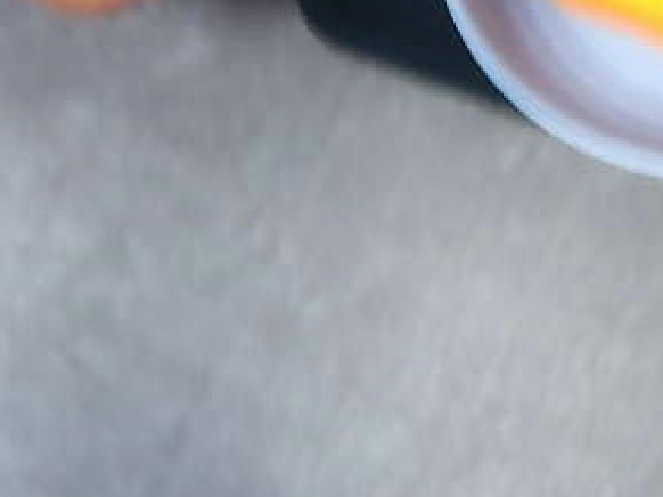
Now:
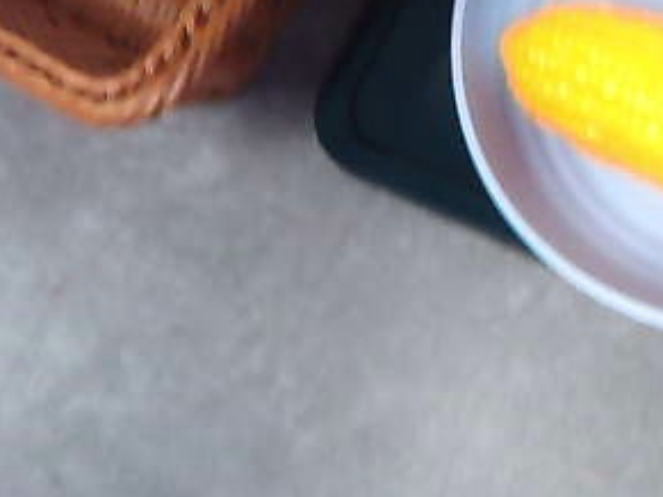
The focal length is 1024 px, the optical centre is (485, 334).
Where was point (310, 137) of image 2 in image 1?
[293, 15]
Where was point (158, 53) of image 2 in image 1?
out of view
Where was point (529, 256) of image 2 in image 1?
[517, 115]
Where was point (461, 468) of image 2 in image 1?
[465, 325]
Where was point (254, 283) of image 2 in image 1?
[250, 162]
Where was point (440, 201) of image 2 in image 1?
[428, 69]
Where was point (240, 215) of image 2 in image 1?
[231, 95]
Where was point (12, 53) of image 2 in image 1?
out of view
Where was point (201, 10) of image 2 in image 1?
out of view
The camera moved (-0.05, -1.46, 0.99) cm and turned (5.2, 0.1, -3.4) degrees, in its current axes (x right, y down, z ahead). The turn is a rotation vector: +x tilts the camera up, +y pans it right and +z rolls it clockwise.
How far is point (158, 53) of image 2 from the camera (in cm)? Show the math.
Match in image 1: out of view, so can't triangulate
Depth ≈ 30.4 cm
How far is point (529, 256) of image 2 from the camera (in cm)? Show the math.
Match in image 1: (517, 115)
Lens distortion: small
Without the rotation = (517, 115) rotated by (-5.2, -0.1, 3.4) degrees = (525, 213)
Parallax in y = 213 - 256 = -43 px
Pixels from centre = 213 - 334 = -121 px
Depth = (focal length · move down - pixels from centre · move ahead) / parallax = (1024 · (-1.46) - (-121) · 0.99) / (-43) = (-1495.04 - (-119.79)) / (-43) = -1375.25 / (-43) = 32.0 cm
